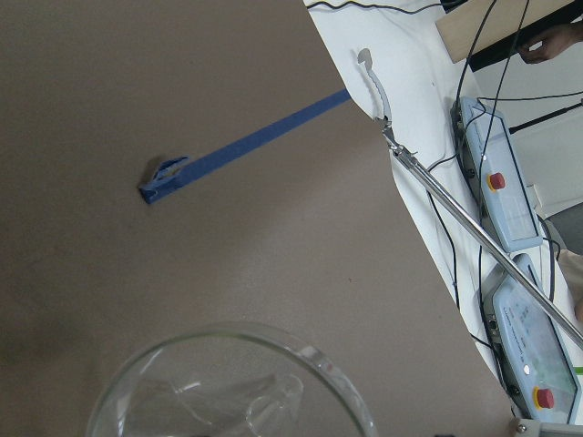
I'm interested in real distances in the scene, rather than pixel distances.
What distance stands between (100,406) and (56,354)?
0.090 ft

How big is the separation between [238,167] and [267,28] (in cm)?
12.3

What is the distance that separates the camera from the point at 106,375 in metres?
0.185

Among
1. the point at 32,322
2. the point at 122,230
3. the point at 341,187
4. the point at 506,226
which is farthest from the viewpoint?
the point at 506,226

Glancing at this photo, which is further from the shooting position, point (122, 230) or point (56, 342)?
point (122, 230)

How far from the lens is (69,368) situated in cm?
17.6

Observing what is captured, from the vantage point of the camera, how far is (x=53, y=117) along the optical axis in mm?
197

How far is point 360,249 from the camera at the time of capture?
34.2cm

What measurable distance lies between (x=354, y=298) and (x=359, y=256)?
34 millimetres

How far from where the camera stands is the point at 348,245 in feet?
1.087

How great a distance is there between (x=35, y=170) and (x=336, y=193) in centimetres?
19.9

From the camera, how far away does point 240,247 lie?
255 mm

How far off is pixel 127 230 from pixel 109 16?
0.115m

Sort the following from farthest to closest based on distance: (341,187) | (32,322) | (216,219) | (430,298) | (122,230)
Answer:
(430,298) → (341,187) → (216,219) → (122,230) → (32,322)

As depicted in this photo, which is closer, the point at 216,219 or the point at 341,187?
the point at 216,219

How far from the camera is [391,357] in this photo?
1.103 feet

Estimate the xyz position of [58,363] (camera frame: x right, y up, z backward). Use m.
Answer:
(-0.107, -0.057, -0.174)

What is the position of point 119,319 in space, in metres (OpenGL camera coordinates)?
(-0.093, -0.044, -0.196)

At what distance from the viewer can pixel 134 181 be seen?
0.217 m

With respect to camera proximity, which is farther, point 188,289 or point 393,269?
point 393,269

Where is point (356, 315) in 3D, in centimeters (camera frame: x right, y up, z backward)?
(1.8, -6.8, -31.7)

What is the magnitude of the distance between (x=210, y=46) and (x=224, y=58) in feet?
0.035

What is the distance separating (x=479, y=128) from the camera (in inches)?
32.17
